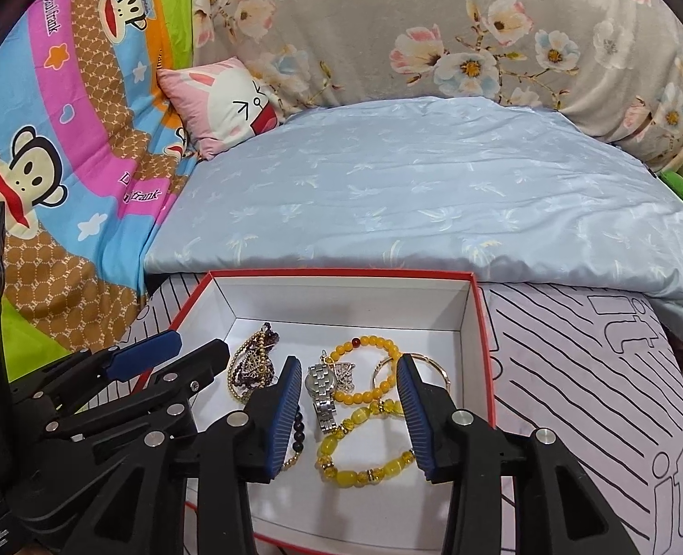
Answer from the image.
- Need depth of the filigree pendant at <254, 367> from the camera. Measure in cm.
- 22cm.
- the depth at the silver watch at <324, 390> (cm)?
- 20cm.
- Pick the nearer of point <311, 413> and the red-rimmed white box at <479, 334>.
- The red-rimmed white box at <479, 334>.
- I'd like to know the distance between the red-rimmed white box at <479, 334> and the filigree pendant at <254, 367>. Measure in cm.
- 17cm.
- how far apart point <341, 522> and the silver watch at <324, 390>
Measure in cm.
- 10cm.
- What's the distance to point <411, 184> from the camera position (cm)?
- 38cm.
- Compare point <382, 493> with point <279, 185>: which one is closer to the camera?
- Point <382, 493>.
